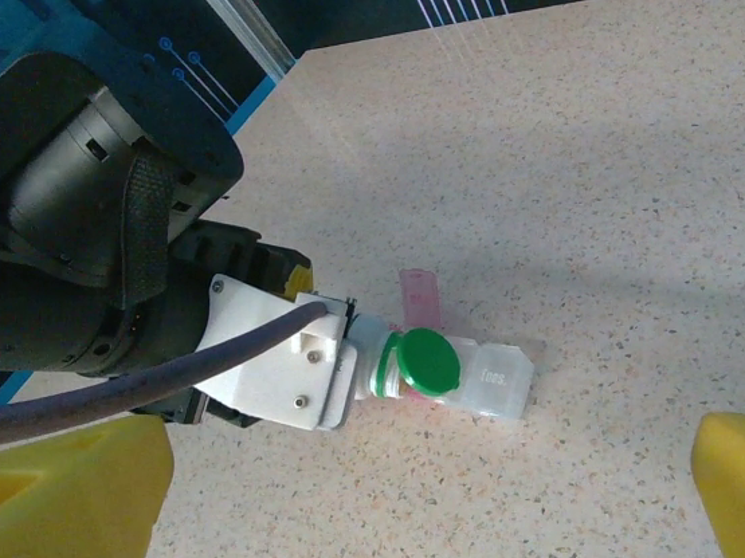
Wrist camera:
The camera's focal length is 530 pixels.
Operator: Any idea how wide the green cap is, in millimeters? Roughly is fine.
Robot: 33mm
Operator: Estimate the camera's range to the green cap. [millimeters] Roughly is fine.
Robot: 281mm
